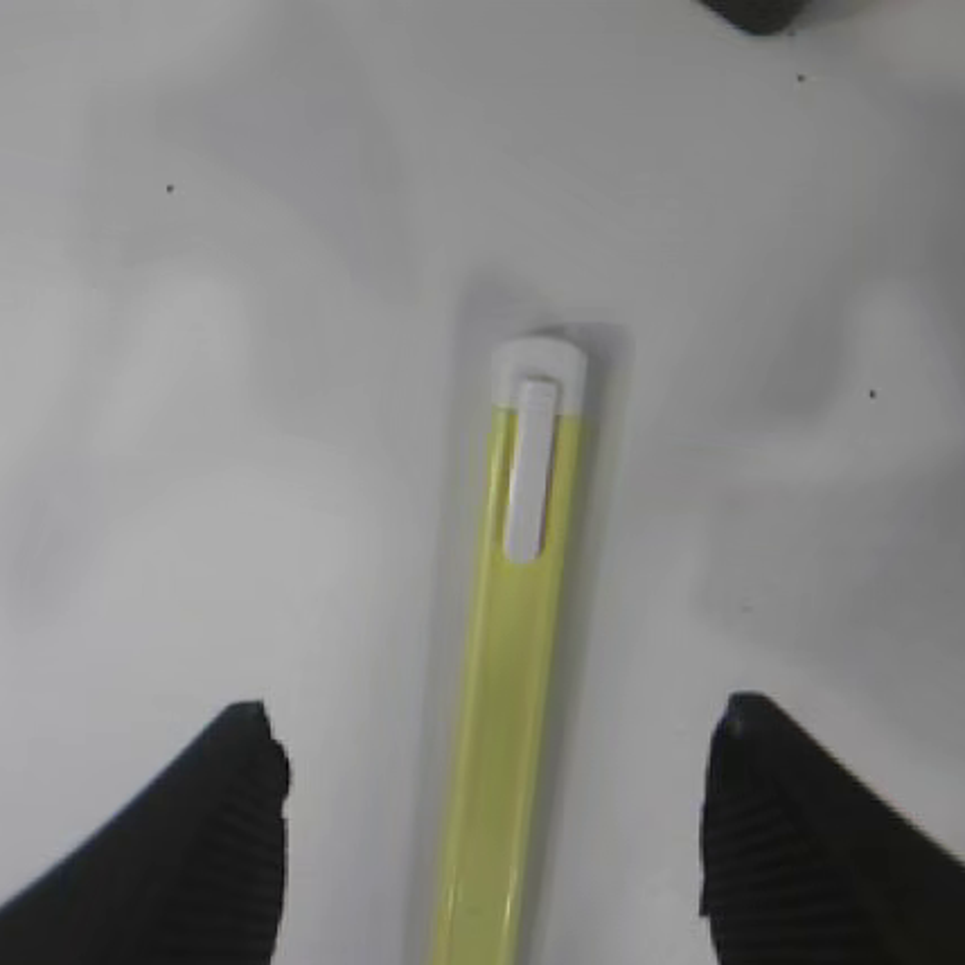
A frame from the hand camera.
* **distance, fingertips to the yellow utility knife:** 67mm
